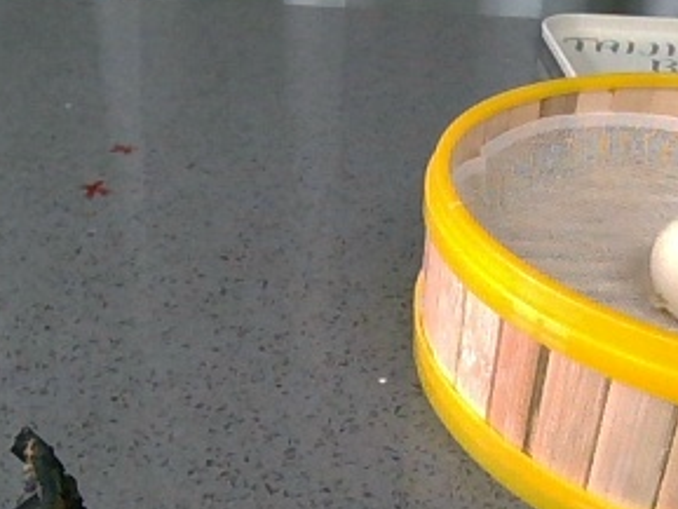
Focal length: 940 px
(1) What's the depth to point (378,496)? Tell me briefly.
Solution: It's 10.2 in away.
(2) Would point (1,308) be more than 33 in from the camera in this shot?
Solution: no
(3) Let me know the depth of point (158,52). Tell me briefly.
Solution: Around 24.1 in.
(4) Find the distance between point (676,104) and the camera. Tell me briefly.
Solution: It's 15.2 in away.
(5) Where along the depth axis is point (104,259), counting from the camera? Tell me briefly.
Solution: Roughly 14.6 in from the viewpoint.
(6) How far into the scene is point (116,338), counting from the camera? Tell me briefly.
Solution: I'd say 12.7 in.
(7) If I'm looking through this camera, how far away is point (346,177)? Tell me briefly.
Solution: Close to 17.5 in.
